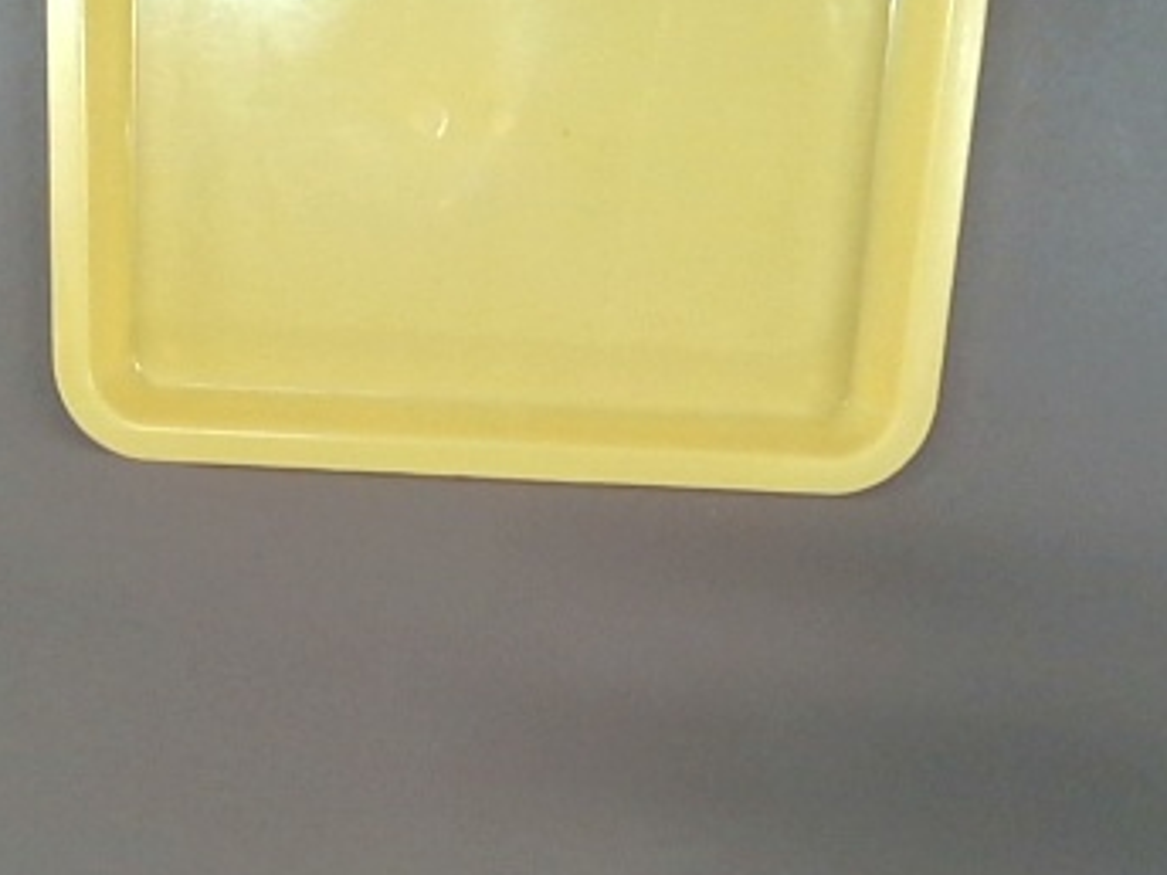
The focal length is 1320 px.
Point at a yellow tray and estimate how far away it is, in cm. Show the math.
Pixel: (517, 66)
Opposite edges: (53, 75), (968, 119)
Apparent span = √((968 − 53)² + (119 − 75)²) = 916 px
True span ≈ 33.2 cm
Depth = focal length × true span ÷ apparent span = 1320 × 33.2 ÷ 916 = 47.8 cm
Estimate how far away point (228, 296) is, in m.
0.518
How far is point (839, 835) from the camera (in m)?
0.555
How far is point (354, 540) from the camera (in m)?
0.537
